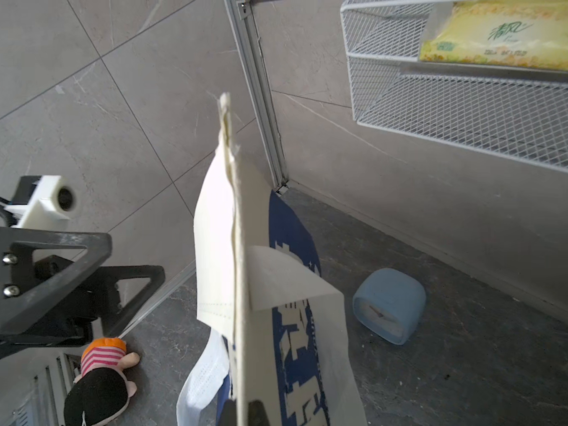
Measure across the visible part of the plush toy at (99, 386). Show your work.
Physical size ~ 10.4 cm
Edge pixels: (75, 377), (129, 398)
Size in the image = sqrt((129 - 75)**2 + (398 - 377)**2) = 58 px
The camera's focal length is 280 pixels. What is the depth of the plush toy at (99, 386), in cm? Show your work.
Distance from the camera = focal length * physical size / size in the image = 280 * 10.4 / 58 = 50.2 cm
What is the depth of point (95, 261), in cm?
17.7
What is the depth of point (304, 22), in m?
0.483
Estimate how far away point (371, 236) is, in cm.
60.4
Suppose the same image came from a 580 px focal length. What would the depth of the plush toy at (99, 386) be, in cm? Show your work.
Distance from the camera = focal length * physical size / size in the image = 580 * 10.4 / 58 = 104.0 cm
